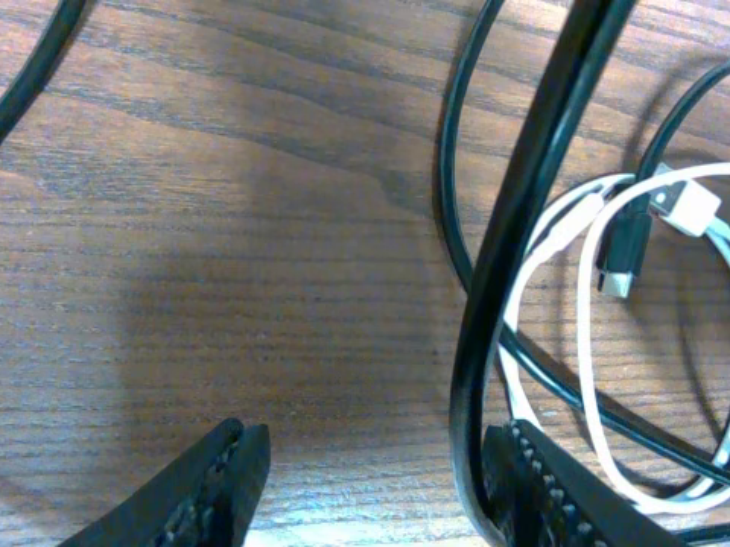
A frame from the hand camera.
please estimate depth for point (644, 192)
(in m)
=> About 0.145 m
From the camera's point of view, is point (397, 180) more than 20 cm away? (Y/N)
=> N
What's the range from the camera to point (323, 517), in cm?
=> About 12.1 cm
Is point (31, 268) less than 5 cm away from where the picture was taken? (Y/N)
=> N
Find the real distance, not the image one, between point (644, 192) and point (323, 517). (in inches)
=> About 5.1 in
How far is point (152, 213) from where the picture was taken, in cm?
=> About 11.8 cm
